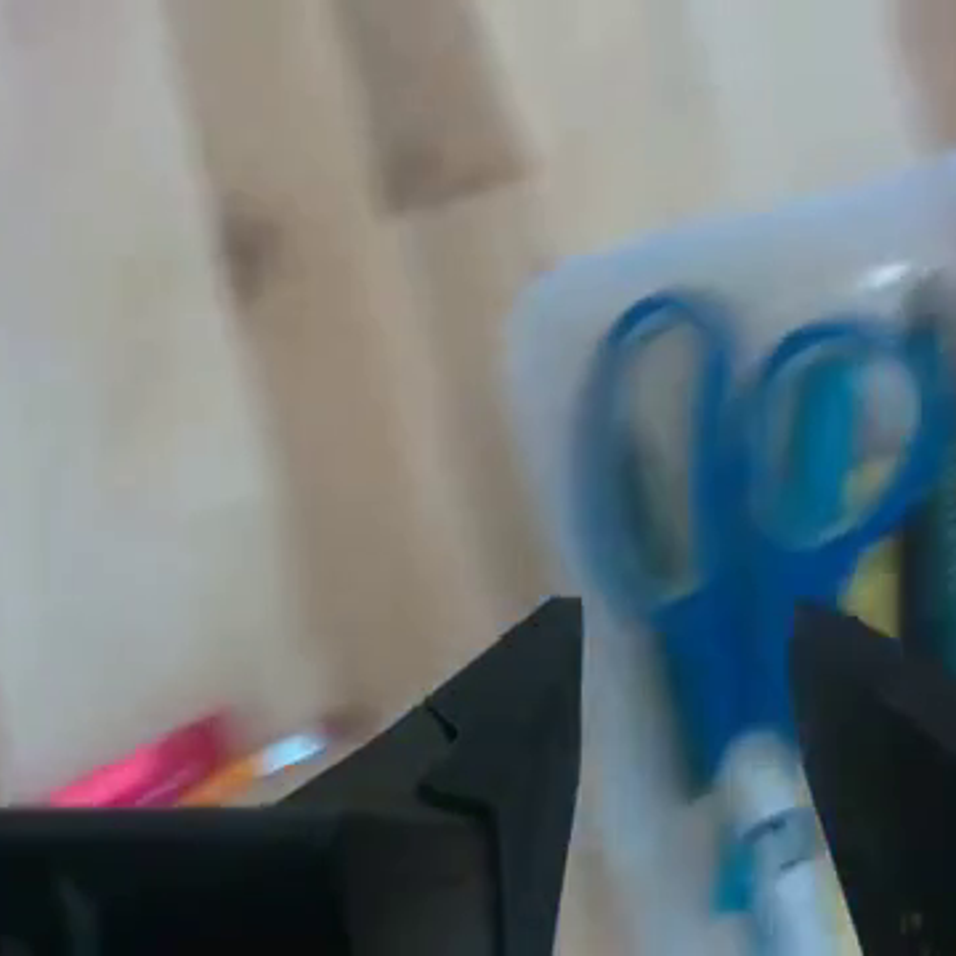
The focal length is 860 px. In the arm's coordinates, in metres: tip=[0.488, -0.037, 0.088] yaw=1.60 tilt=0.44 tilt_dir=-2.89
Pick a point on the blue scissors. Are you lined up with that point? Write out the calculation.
Blue scissors: at (776, 548)
Going straight down, the gripper lands at: (690, 596)
Offset right in the picture ≈ 0.017 m
Offset up in the picture ≈ 0.010 m
Picture right, in the arm's axes = (cos(yaw), sin(yaw)) = (cos(1.60), sin(1.60)) = (-0.029, 1.000)
Picture up, in the arm's axes = (-sin(yaw), cos(yaw)) = (-1.000, -0.029)
Move = offset right × picture right + offset up × picture up = 0.017 × (-0.029, 1.000) + 0.010 × (-1.000, -0.029) = (-0.010, 0.017) m
New position = tip + move = (0.488, -0.037) + (-0.010, 0.017) = (0.478, -0.020) m
Length of the move = √((-0.010)² + 0.017²) = 0.01972 m
Lined up (within 0.02 m)? 0.01972 < 0.02, so yes
